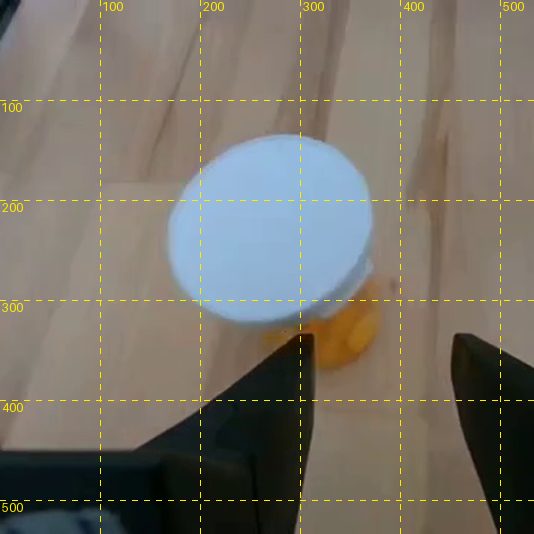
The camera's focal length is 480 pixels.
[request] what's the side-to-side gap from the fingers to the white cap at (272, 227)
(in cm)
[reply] About 2.4 cm left.
